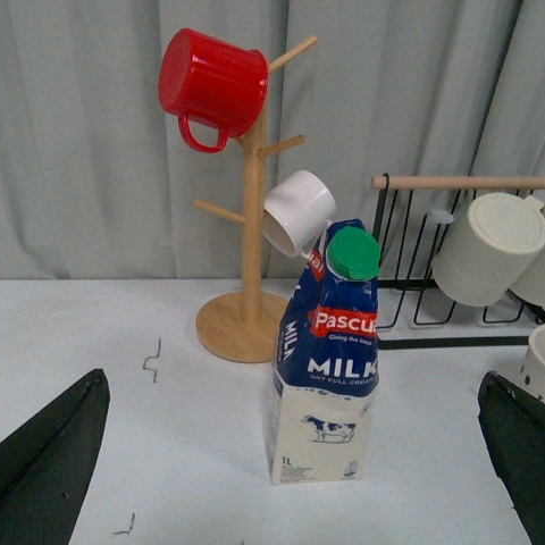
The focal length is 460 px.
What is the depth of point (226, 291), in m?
0.611
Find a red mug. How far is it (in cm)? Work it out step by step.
Position in the image: (212, 80)
Edge pixels: (191, 147), (225, 42)
Apparent span = √((225 − 191)² + (147 − 42)²) = 110 px
Real span ≈ 8.4 cm
Depth = focal length × real span / apparent span = 460 × 8.4 / 110 = 35.1 cm
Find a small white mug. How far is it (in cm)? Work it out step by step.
Position in the image: (301, 204)
Edge pixels: (270, 241), (321, 181)
Apparent span = √((321 − 270)² + (241 − 181)²) = 79 px
Real span ≈ 8.5 cm
Depth = focal length × real span / apparent span = 460 × 8.5 / 79 = 49.5 cm
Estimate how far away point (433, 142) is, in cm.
51.2
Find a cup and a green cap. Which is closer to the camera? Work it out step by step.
Cup: at (492, 243), depth ≈ 41.0 cm
Green cap: at (353, 250), depth ≈ 26.4 cm
Comparison: 26.4 < 41.0
Closer to the camera: green cap
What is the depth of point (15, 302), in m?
0.583
